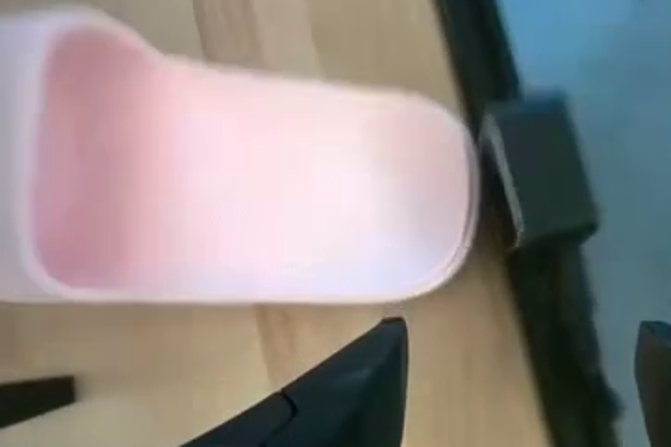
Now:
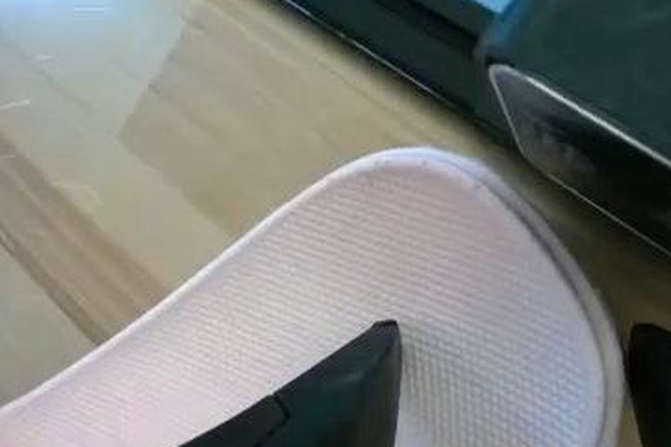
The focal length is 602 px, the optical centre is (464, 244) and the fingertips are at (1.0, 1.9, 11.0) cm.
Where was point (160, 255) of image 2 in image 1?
[273, 34]
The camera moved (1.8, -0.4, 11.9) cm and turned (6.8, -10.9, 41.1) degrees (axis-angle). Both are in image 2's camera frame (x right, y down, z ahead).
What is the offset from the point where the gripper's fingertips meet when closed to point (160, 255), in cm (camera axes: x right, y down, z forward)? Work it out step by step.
Match in image 1: (273, 34)
Lens distortion: small
Without the rotation = (273, 34) rotated by (-6.8, 10.9, -41.1) degrees = (328, 240)
Disparity in x = 328 - 160 = 168 px
Pixels from centre = 328 - 464 = -136 px
Depth = (focal length × move right - pixels from centre × move ahead) / disparity = (602 × 1.8 - (-136) × 11.9) / 168 = (1083.6 - (-1618.4)) / 168 = 2702 / 168 = 16.1 cm
Right of the camera = (x - centre x) × depth / focal length = (160 - 464) × 16.1 / 602 = -8.1 cm
Down from the camera = (y - centre y) × depth / focal length = (255 - 244) × 16.1 / 602 = 0.3 cm
From the fingertips = (right, down, depth) - fingertips = (-8.1, 0.3, 16.1) - (1.0, 1.9, 11.0) = (-9.1, -1.6, 5.1) cm
If I closed now, would that point be between the fingertips? no
